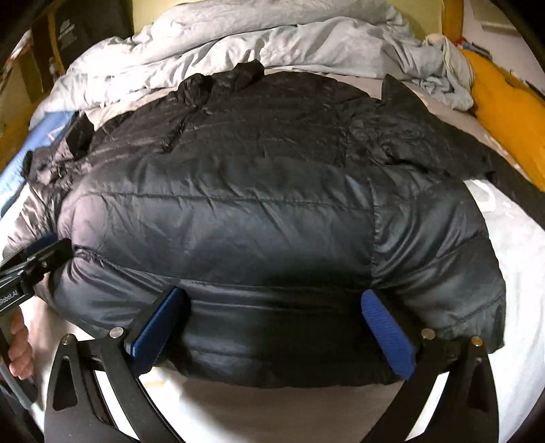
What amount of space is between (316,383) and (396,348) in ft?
0.155

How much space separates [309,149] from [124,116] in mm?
414

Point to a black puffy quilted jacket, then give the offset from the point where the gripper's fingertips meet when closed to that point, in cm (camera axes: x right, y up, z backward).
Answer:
(255, 211), offset (-1.1, 4.6, -0.3)

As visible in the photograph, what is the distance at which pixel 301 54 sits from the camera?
0.400m

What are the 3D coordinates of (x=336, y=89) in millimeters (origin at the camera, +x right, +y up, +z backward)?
(99, 211, -258)

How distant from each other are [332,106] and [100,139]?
1.358ft

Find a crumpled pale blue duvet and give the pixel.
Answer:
(255, 41)

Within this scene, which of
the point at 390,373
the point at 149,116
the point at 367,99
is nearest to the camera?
the point at 390,373

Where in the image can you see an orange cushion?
(511, 112)

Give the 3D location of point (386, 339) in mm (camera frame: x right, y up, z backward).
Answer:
(53, -51, -76)

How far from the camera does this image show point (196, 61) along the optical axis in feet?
1.383

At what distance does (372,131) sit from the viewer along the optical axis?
187 mm

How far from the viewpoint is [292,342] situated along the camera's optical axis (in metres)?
0.099

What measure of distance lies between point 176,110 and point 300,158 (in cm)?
25.4

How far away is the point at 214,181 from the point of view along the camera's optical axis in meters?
0.150

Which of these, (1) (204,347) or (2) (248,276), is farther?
(2) (248,276)

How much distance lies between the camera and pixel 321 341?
0.322 ft

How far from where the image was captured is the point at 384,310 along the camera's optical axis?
8.4 cm

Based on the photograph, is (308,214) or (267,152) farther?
(267,152)

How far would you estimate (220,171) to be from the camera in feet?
0.516
